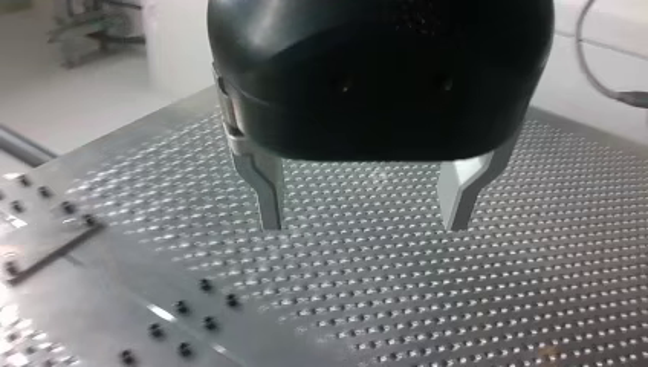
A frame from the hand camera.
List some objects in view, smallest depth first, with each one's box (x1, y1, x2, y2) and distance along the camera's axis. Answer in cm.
- black bolt: [177, 343, 193, 358], 37.5 cm
- black bolt: [148, 323, 164, 339], 38.3 cm
- black bolt: [203, 317, 217, 330], 39.8 cm
- black bolt: [174, 300, 190, 315], 40.1 cm
- black bolt: [5, 260, 20, 277], 40.4 cm
- black bolt: [61, 202, 76, 214], 47.0 cm
- metal plate: [41, 92, 648, 367], 51.8 cm

